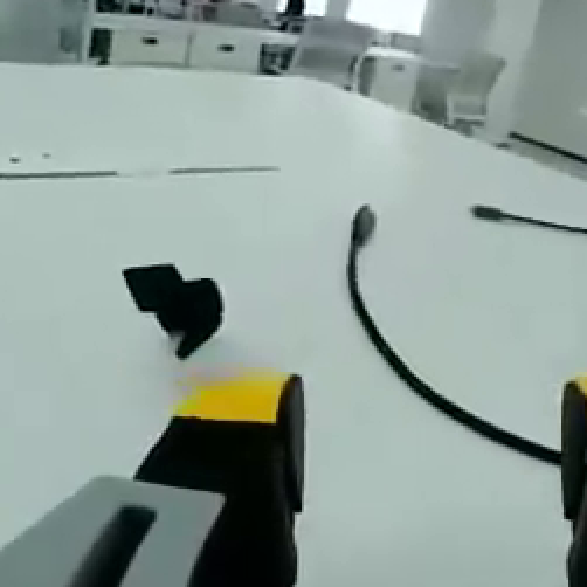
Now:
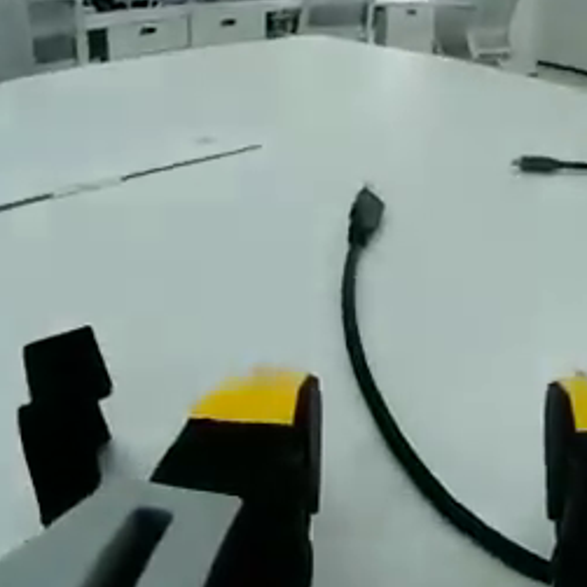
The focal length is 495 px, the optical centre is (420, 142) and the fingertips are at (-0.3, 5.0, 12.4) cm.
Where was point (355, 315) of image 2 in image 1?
[361, 294]
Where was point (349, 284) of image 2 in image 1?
[353, 270]
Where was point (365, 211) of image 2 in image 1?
[363, 223]
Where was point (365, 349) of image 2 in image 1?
[377, 324]
